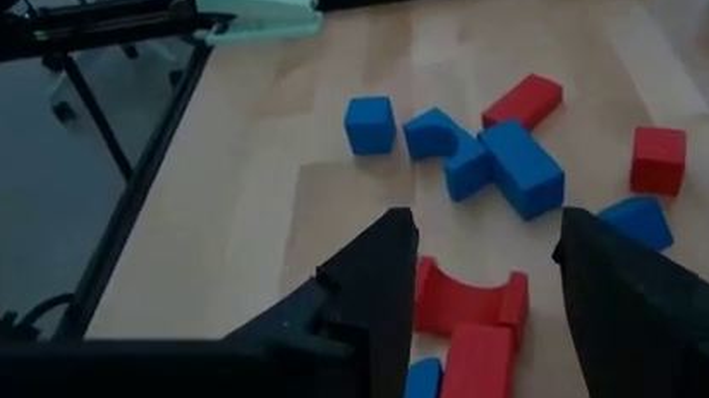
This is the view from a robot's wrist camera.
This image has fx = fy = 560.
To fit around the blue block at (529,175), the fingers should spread 3.6 centimeters.
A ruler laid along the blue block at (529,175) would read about 6.4 centimeters.
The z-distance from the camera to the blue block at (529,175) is 33.5 centimeters.
